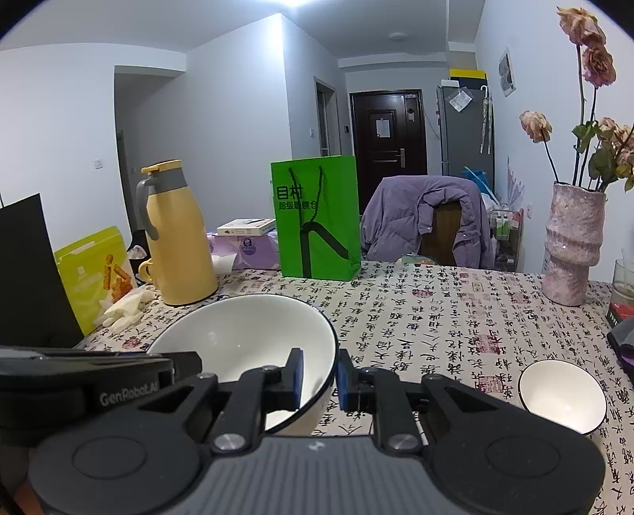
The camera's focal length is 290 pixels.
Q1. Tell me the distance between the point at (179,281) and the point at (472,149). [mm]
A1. 3039 mm.

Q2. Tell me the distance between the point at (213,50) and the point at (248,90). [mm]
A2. 850 mm.

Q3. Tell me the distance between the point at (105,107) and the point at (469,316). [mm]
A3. 3322 mm.

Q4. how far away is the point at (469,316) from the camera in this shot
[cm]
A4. 48.4 cm.

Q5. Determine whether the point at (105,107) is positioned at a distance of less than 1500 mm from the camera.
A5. No.

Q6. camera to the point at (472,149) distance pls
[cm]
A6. 251.2 cm.

